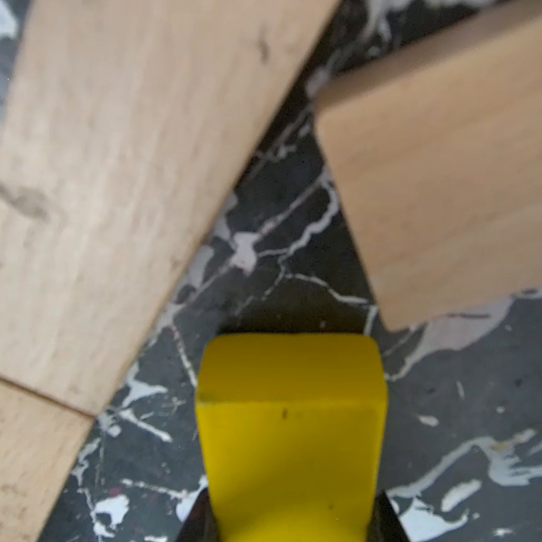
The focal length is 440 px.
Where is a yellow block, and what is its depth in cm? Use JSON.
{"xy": [289, 394], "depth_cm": 6.7}
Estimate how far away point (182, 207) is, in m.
0.053
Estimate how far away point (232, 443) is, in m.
0.071
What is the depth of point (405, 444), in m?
0.093
